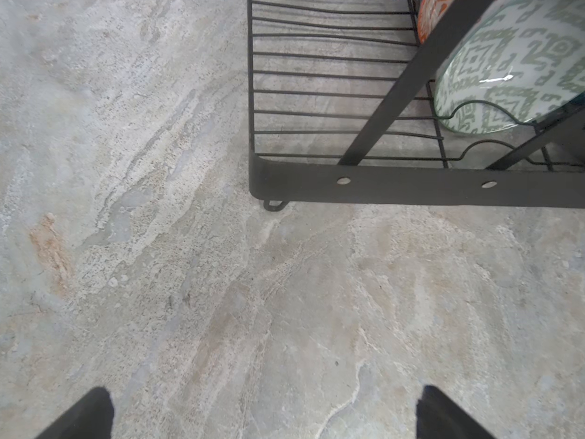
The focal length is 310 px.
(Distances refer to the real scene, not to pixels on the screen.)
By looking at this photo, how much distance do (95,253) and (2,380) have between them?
0.086 m

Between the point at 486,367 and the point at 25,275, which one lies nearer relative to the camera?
the point at 25,275

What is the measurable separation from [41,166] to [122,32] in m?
0.131

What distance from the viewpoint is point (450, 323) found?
0.783ft

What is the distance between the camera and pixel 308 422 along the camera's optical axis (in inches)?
7.92

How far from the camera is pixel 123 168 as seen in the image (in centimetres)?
22.8

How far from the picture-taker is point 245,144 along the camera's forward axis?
9.97 inches

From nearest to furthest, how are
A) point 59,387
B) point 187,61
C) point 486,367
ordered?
point 59,387 < point 486,367 < point 187,61

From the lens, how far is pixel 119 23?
0.872 feet

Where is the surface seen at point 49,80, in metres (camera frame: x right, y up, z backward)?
(-0.197, 0.105, -0.238)

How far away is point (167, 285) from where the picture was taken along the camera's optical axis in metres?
0.209

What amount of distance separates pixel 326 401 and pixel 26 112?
0.972ft

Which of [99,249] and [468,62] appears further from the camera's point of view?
[468,62]

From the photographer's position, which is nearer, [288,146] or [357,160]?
[357,160]

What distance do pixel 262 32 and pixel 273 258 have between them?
0.652 ft

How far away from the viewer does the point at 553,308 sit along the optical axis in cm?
25.7

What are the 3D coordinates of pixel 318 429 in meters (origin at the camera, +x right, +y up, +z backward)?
(0.015, -0.124, -0.201)

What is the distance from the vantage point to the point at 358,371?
21.7 cm

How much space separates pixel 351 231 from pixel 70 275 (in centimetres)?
20.1

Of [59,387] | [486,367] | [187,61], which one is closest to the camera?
[59,387]

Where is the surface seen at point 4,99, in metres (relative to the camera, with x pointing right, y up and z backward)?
(-0.225, 0.088, -0.226)

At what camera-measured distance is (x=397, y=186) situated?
20.9cm

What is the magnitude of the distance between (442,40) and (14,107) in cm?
29.1
